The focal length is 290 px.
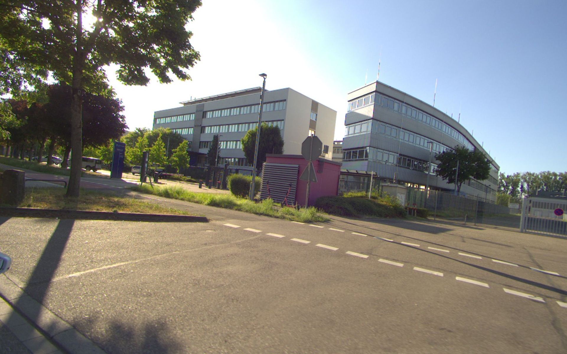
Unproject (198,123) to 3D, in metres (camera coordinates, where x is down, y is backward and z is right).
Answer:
(-15.11, -74.23, -22.12)

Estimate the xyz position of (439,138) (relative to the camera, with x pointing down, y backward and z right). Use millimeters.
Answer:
(-7542, -48785, 25912)

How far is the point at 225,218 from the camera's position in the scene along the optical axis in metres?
9.18

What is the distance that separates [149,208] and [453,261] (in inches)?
331

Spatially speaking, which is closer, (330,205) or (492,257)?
(492,257)

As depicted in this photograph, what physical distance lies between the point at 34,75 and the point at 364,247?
80.5 ft

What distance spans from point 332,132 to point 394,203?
5049cm

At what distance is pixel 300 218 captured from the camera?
10.2 m

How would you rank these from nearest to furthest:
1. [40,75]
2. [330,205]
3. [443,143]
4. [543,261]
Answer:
1. [543,261]
2. [330,205]
3. [40,75]
4. [443,143]

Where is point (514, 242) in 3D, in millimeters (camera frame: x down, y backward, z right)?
(2059, -10806, 8511)

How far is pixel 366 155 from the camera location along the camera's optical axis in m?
47.0

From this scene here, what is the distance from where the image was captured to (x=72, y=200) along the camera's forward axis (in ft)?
28.7

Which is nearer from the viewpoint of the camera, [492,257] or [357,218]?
[492,257]

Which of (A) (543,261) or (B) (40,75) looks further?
(B) (40,75)

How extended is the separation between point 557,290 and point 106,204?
10948mm

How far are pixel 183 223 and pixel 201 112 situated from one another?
7080cm

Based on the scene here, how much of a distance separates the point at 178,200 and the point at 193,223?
5253mm

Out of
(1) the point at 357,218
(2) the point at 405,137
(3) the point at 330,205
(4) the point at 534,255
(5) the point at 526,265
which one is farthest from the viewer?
(2) the point at 405,137

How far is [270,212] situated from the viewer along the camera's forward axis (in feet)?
35.5

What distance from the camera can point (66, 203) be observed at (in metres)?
8.18

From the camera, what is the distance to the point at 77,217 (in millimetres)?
7029

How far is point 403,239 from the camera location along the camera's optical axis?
28.5ft

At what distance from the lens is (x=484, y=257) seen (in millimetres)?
7309
